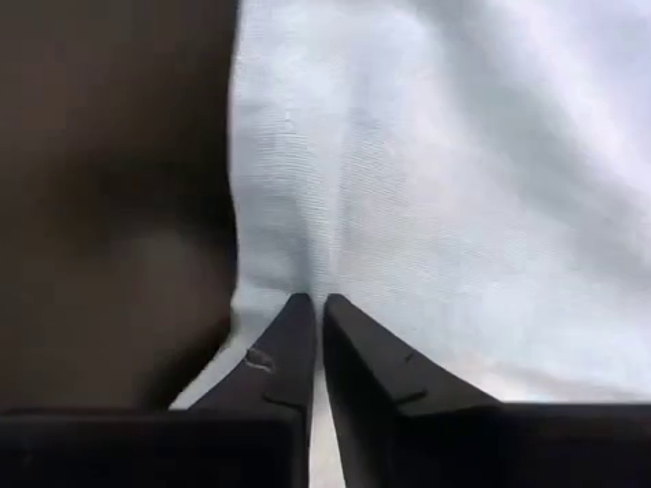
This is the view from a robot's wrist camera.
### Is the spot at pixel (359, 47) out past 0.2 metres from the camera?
Nope.

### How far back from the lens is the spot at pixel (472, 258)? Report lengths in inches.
5

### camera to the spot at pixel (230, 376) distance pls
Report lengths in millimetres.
66

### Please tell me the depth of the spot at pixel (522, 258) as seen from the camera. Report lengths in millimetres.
137

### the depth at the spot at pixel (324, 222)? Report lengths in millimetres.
117

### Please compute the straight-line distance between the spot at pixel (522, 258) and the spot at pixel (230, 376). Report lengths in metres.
0.10

